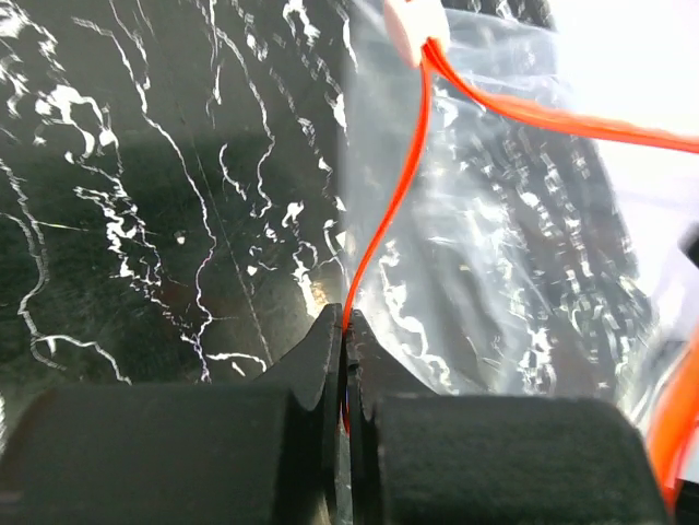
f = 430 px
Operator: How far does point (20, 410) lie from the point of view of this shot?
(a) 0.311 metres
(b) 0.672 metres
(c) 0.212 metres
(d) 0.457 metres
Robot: c
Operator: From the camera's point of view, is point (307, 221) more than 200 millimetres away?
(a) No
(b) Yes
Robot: b
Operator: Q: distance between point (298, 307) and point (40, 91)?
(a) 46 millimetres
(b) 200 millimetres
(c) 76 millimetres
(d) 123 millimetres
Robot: b
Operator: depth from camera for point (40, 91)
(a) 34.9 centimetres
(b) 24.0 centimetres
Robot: b
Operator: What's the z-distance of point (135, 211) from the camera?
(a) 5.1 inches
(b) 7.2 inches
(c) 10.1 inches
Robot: c
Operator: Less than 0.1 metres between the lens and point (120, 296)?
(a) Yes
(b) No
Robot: b
